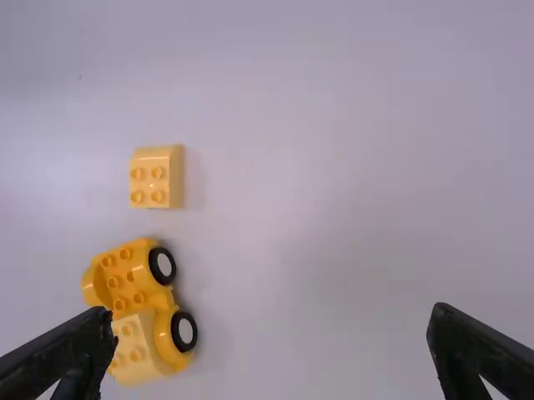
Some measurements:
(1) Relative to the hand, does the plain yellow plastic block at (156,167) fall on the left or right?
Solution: left
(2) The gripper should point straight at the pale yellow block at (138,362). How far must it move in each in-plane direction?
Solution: 3.3 inches left / 4.3 inches down
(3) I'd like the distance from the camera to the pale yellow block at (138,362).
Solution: approximately 8.2 inches
